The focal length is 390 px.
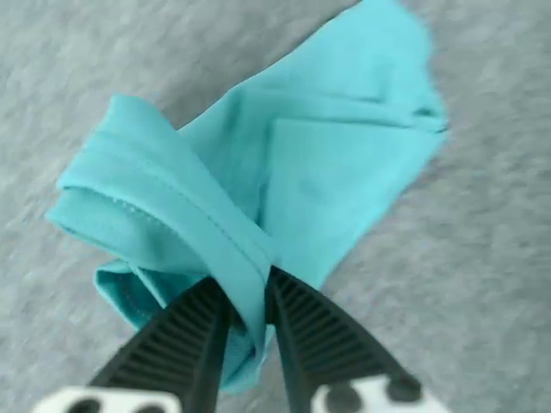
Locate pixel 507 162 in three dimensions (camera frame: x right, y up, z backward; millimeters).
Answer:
(149, 29, -249)

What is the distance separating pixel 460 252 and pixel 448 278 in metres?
0.018

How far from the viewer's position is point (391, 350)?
0.246 m

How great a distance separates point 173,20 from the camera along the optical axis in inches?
10.17

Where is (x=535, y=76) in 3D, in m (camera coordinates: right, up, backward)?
(0.169, 0.085, -0.250)

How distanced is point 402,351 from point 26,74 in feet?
1.003

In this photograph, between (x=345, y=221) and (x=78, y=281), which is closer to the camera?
(x=345, y=221)

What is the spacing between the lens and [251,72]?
0.256 metres

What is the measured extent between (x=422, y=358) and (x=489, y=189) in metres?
0.115

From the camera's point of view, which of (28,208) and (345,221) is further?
(28,208)

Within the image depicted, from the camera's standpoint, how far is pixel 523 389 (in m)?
0.242

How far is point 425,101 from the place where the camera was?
24.0 cm

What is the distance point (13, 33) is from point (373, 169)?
0.256 m

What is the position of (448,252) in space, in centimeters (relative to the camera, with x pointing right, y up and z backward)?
(11.1, -2.9, -24.8)

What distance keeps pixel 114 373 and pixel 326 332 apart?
0.049m

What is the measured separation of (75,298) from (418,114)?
0.805 ft

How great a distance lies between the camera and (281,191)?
0.226 meters

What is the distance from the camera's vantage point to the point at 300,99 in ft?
0.763

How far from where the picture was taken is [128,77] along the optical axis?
25.8 cm

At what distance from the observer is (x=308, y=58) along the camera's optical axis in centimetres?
24.6
